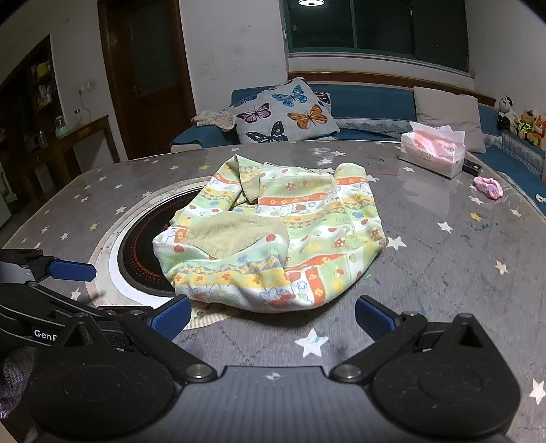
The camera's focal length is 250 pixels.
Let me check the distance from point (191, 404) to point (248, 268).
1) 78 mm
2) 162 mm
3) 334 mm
2)
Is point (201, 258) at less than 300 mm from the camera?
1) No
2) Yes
2)
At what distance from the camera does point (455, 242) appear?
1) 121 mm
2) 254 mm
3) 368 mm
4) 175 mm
2)
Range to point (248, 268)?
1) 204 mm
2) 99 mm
1)
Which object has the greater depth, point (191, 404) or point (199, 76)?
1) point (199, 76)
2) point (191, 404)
1)
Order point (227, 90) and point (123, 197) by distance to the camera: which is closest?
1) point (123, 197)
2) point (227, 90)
1)
